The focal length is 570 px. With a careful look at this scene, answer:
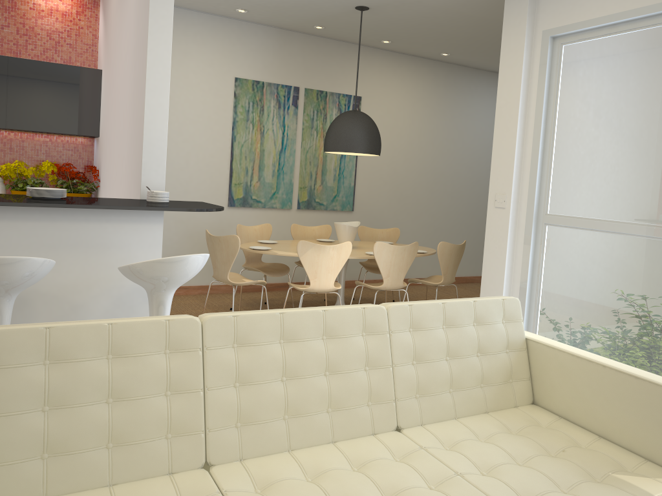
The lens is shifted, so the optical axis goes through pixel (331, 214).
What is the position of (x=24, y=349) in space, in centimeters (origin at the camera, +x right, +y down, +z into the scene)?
(-92, 40, 171)

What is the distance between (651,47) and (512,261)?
186 cm

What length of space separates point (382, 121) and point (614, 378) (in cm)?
570

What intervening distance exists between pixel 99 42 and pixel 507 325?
16.6 ft

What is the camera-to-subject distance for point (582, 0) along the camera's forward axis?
13.8 feet

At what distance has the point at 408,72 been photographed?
781 centimetres

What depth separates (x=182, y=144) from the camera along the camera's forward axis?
6.40 metres

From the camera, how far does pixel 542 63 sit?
4.50 meters

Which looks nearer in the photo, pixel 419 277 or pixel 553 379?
pixel 553 379

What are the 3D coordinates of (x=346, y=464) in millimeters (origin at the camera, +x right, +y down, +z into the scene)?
(53, 882, 2014)

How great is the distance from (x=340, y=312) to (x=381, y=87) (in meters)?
5.78

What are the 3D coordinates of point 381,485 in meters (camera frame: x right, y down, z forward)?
(0.16, 0.89, 1.88)

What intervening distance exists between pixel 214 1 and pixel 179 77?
0.92m

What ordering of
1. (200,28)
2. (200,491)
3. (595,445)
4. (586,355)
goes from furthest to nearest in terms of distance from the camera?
(200,28) → (586,355) → (595,445) → (200,491)

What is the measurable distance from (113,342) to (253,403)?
20.7 inches

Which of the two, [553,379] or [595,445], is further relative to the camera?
[553,379]

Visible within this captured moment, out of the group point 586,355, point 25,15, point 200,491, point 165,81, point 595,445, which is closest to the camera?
point 200,491

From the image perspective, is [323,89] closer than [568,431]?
No

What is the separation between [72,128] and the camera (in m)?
5.52

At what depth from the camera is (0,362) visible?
1.68 m

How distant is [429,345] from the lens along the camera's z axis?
2.44 meters

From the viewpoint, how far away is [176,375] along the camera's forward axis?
191cm

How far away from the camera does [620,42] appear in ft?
13.1
